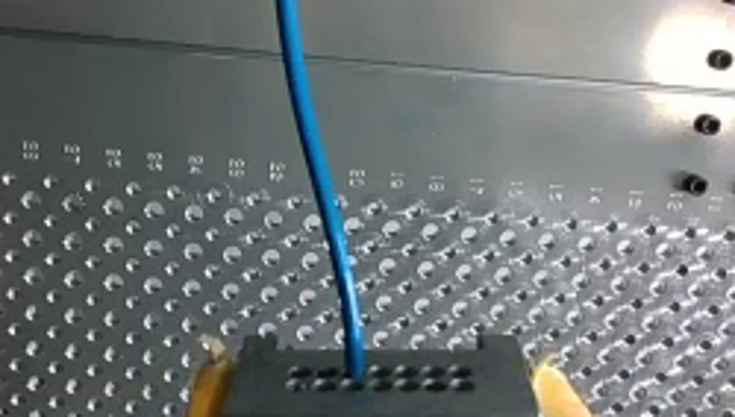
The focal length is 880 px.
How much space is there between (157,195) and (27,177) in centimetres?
6.3

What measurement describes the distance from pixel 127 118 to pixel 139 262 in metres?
0.073

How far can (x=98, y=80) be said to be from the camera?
42.9 cm

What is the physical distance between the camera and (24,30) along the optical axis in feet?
1.395

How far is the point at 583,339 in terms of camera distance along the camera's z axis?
1.520 ft

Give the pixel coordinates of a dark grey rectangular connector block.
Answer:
(383, 406)

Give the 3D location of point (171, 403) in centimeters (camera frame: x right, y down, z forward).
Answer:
(-10.5, 10.5, 47.0)

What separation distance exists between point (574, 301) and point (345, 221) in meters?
0.126

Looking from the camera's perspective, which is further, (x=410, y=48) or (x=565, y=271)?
(x=565, y=271)

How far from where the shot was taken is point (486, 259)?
45.3 centimetres

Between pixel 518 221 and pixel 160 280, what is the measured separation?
18.6 centimetres

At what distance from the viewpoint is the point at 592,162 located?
44.0 cm

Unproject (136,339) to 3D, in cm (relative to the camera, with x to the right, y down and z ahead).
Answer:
(-12.2, 6.9, 46.2)

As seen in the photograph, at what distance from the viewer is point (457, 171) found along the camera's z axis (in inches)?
17.35

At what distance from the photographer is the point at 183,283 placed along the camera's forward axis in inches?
17.85

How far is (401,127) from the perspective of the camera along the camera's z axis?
0.435m

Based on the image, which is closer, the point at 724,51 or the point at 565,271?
the point at 724,51

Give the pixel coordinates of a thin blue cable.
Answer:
(310, 115)
